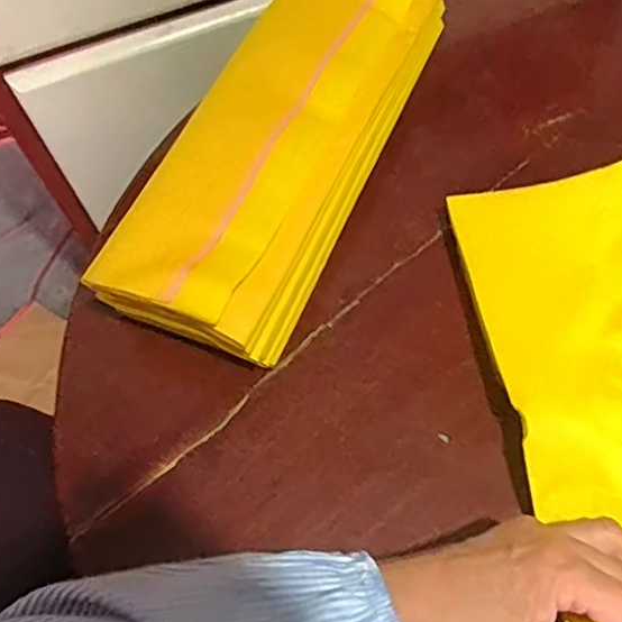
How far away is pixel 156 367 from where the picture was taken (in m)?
0.440

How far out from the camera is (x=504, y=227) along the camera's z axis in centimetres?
44.9

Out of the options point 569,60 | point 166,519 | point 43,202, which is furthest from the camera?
point 43,202

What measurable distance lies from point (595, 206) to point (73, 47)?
18.65 inches

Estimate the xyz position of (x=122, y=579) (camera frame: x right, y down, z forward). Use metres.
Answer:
(-0.088, 0.126, 0.318)

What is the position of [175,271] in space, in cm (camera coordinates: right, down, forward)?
(-8.0, -2.4, 39.8)

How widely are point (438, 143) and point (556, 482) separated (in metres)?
0.278

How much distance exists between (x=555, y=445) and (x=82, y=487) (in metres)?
0.280

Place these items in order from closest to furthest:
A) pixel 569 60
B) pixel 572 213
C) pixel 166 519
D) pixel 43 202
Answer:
1. pixel 166 519
2. pixel 572 213
3. pixel 569 60
4. pixel 43 202

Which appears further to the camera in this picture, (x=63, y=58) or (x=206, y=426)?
(x=63, y=58)

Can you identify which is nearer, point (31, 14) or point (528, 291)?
point (528, 291)

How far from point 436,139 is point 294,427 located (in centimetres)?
26.0

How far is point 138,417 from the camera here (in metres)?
0.425

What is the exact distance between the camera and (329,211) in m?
0.462

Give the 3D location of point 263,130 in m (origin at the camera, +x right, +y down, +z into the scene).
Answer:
(-0.032, -0.121, 0.449)

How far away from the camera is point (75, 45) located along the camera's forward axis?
61.2 cm

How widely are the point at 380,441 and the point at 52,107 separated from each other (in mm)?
472

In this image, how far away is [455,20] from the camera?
0.591m

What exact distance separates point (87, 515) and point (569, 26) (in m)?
0.552

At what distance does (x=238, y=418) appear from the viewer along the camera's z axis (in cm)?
42.6

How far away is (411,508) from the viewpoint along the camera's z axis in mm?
392

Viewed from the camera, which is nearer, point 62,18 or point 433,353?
point 433,353

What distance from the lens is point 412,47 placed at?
52.1 cm
